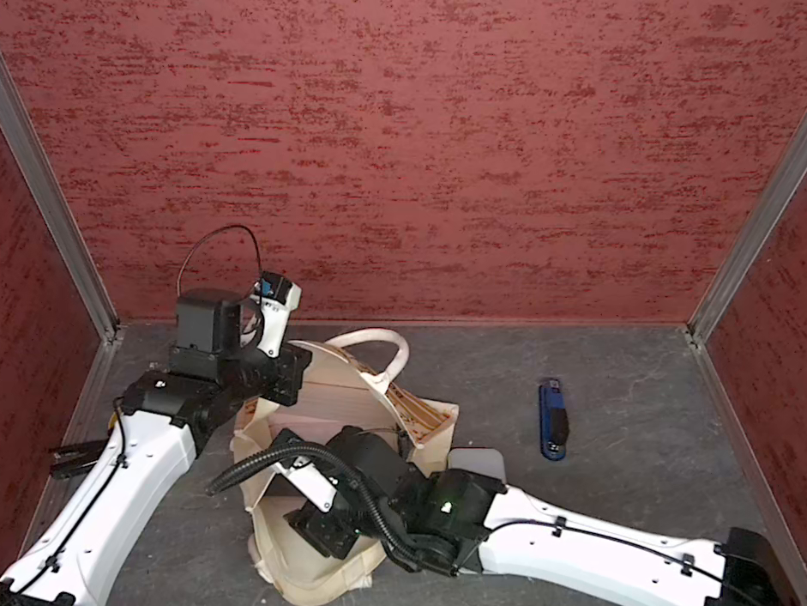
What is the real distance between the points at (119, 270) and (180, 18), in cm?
49.2
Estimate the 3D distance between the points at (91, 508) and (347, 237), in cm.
73.4
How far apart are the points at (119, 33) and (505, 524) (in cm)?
81.7
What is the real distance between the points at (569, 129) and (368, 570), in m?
0.708
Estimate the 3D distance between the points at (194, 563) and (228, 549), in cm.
5.2
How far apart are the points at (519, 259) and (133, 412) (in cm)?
79.8
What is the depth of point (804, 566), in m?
0.976
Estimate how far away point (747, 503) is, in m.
0.998
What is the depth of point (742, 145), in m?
0.976
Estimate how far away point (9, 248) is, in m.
0.944
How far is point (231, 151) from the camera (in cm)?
97.6
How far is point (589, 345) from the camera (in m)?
1.216
